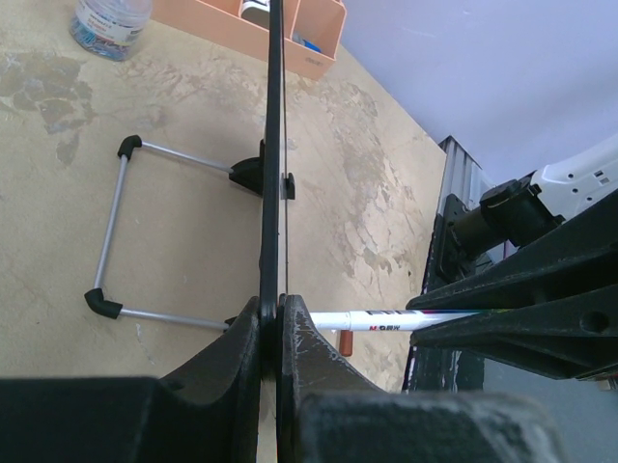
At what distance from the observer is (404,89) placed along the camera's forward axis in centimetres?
81.3

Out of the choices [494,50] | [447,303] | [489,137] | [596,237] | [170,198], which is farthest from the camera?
[489,137]

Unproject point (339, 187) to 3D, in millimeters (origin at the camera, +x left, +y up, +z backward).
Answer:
(-38, 55, -524)

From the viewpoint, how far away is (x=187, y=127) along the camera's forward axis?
1.341 feet

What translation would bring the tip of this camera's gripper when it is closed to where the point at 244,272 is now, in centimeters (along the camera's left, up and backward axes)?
(4.7, -1.0, -22.0)

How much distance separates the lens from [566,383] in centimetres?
63.4

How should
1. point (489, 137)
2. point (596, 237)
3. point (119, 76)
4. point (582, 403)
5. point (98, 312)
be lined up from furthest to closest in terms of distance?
point (489, 137) → point (582, 403) → point (119, 76) → point (98, 312) → point (596, 237)

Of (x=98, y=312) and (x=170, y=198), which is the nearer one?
(x=98, y=312)

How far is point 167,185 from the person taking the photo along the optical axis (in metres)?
0.360

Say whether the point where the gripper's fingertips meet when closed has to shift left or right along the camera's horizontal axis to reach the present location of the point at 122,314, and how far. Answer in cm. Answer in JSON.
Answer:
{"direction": "left", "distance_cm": 11.9}

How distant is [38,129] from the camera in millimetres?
310

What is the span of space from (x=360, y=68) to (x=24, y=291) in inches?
25.85

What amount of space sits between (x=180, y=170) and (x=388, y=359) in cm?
27.9

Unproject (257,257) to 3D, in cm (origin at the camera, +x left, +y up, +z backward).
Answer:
(4.8, -2.4, -38.5)

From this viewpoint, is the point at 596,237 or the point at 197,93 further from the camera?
the point at 197,93

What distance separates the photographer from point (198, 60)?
0.470m

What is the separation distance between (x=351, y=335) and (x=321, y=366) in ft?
1.073

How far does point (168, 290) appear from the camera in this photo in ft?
1.027

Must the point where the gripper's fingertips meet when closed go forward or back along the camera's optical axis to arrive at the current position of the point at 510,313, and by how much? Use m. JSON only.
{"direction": "forward", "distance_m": 0.031}

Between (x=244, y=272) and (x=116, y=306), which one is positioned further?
(x=244, y=272)

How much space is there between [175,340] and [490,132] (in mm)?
735

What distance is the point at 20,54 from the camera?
331 mm

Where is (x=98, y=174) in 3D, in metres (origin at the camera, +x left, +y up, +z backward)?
(0.166, 0.045, -0.323)

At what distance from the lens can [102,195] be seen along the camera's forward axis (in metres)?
0.317

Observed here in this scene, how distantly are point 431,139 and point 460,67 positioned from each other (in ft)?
0.445

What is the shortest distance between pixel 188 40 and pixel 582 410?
753 millimetres

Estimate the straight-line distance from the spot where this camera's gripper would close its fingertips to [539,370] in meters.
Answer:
0.143
